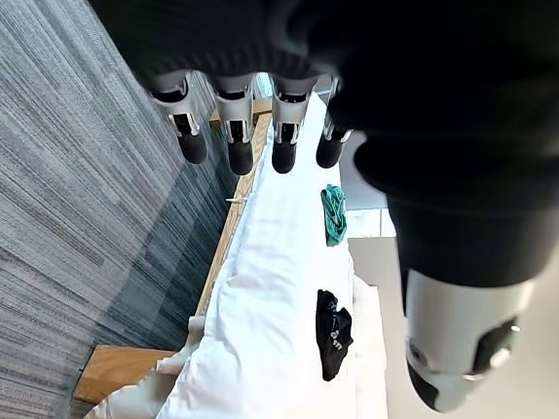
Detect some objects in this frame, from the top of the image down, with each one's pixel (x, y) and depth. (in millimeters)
- green cloth: [332, 197]; 951 mm
- black cloth: [332, 326]; 748 mm
- wooden bed frame: [109, 368]; 732 mm

